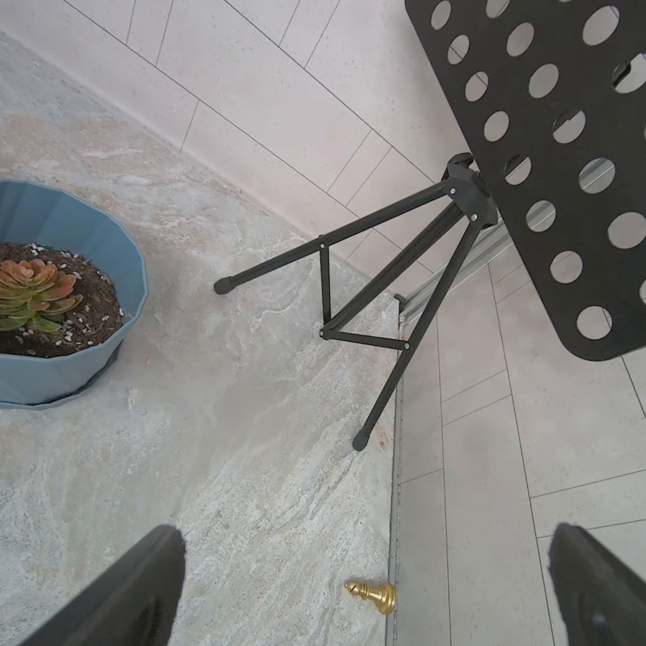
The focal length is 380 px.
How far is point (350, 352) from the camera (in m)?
0.59
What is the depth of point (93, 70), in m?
0.51
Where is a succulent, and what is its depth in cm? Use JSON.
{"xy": [28, 289], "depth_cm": 28.8}
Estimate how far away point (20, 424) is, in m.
0.32
